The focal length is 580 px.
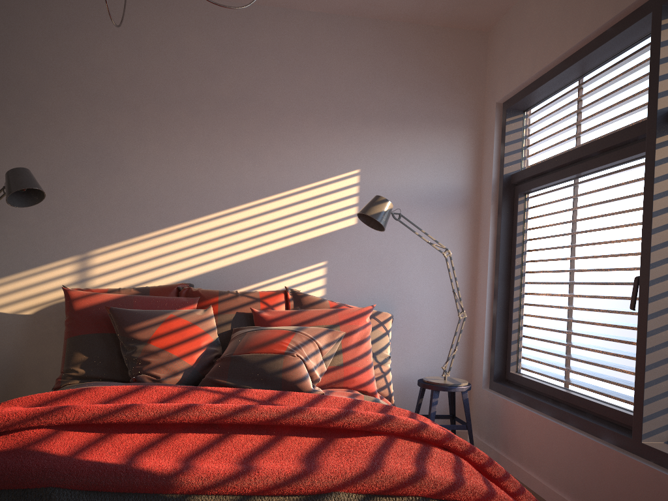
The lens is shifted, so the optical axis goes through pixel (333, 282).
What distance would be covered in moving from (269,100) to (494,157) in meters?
1.57

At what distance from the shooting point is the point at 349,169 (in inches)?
156

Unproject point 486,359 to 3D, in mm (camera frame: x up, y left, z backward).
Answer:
(-524, -1030, -3907)

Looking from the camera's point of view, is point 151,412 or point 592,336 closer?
point 151,412

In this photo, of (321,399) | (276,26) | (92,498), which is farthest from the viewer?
(276,26)

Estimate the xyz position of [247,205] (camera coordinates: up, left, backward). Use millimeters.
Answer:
(512, 578, -3865)

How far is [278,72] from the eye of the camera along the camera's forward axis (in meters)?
3.89

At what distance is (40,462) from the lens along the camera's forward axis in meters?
1.62

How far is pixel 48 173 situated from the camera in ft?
12.1

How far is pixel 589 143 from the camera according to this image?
2.98 metres

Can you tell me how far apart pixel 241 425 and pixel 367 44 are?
2.98 metres

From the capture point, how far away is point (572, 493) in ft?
9.13

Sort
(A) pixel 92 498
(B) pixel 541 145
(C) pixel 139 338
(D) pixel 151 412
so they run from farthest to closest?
(B) pixel 541 145
(C) pixel 139 338
(D) pixel 151 412
(A) pixel 92 498

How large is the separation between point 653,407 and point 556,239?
1.25m

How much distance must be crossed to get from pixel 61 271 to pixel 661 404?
3.41 m

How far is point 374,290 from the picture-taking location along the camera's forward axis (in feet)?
13.1

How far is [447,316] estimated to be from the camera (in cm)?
407

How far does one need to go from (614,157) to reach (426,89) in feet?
5.29

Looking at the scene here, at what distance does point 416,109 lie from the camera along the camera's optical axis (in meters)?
4.03

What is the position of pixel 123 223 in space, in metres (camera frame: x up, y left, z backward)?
(0.38, 1.37, -3.75)

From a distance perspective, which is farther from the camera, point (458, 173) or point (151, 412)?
point (458, 173)

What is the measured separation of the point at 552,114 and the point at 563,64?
387 millimetres

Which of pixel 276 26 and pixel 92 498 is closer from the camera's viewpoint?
pixel 92 498
